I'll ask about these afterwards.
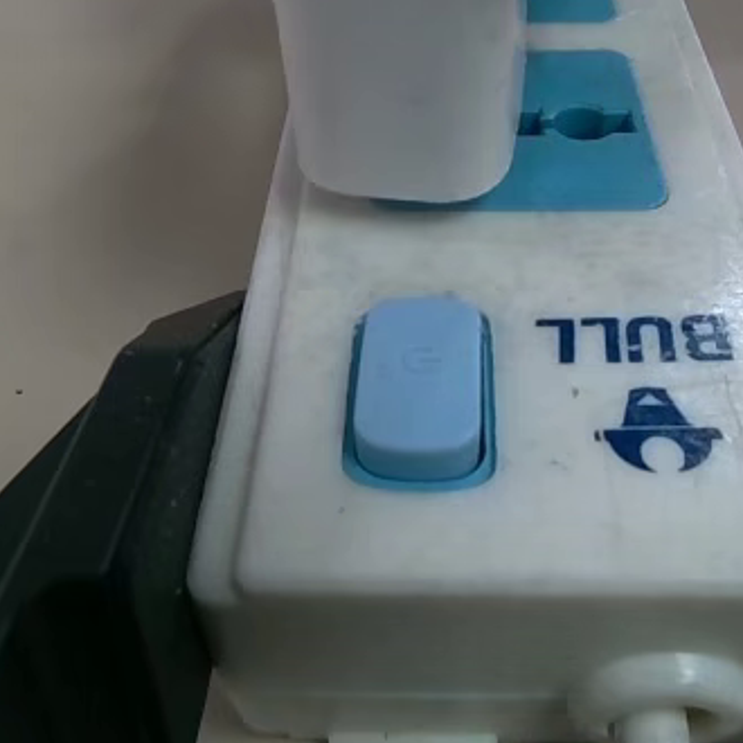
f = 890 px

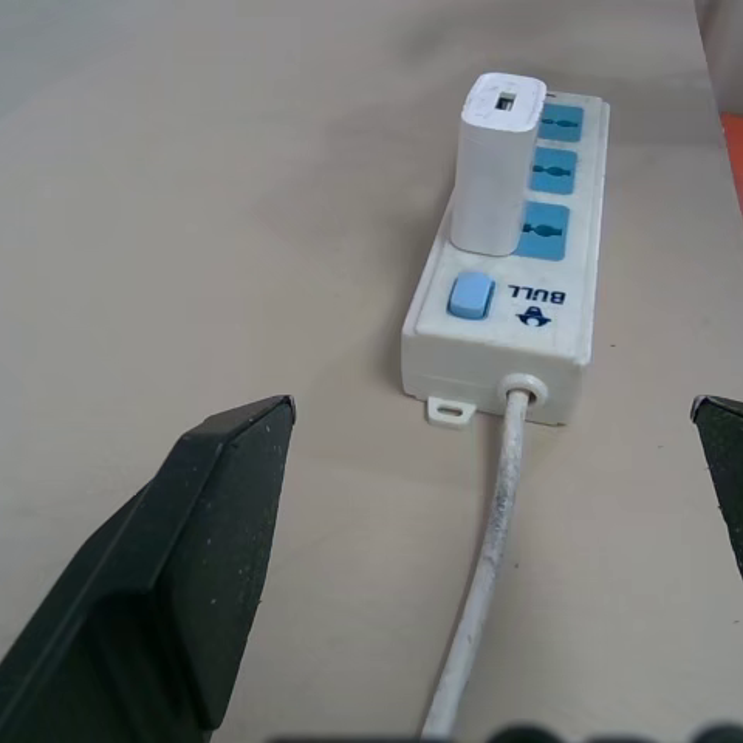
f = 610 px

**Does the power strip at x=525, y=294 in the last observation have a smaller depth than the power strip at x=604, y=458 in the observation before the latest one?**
nope

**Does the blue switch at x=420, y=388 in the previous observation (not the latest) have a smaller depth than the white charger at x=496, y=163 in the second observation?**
yep

